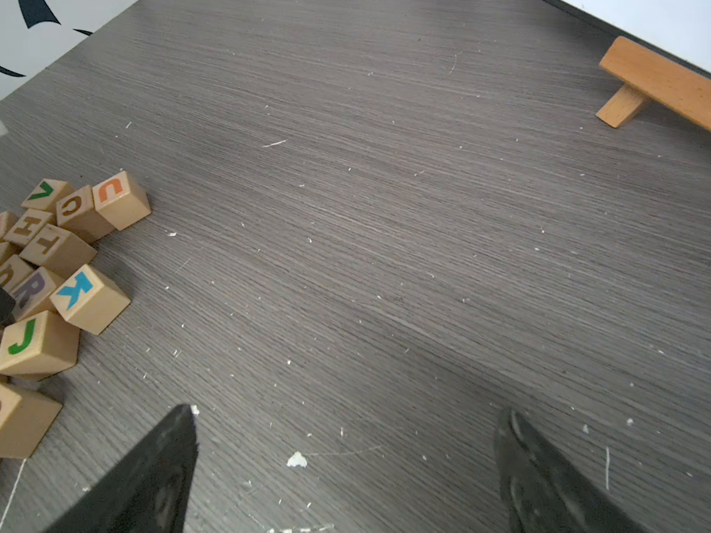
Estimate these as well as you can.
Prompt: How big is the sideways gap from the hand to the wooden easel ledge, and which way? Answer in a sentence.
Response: The side-to-side move that centers the gripper on the wooden easel ledge is 19.2 centimetres right.

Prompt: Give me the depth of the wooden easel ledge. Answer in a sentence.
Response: The distance between the lens and the wooden easel ledge is 22.3 centimetres.

